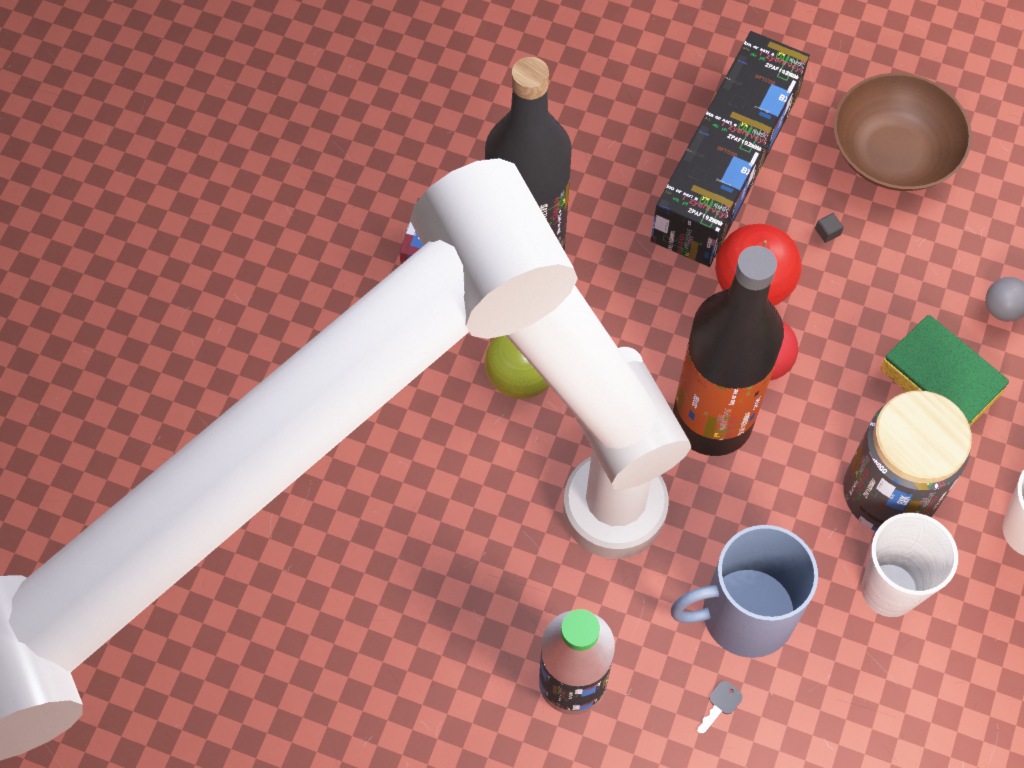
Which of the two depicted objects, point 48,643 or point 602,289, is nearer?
point 48,643

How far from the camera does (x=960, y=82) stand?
172.9 cm

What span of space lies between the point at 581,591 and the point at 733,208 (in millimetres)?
397

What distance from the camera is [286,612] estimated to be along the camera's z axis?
58.69 inches

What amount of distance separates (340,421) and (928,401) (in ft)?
2.172

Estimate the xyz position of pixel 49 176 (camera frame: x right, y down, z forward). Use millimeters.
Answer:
(-460, -206, 1676)

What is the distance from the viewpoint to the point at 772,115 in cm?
162.6

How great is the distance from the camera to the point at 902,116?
5.589 ft

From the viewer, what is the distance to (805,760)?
1439 mm

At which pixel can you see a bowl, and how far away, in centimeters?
[902, 131], 169.9 centimeters

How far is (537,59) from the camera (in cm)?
137.5

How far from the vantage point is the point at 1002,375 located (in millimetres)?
1558

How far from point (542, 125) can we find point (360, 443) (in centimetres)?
34.8

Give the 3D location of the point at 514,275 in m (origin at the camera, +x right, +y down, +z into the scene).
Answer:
(0.001, -0.060, 0.936)

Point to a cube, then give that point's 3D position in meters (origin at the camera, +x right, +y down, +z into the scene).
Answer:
[829, 228], at (0.308, -0.151, 1.635)

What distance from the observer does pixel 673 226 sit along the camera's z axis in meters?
1.603

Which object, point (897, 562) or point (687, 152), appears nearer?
point (897, 562)

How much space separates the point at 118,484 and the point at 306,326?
230 mm

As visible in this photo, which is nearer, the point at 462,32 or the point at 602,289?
the point at 602,289
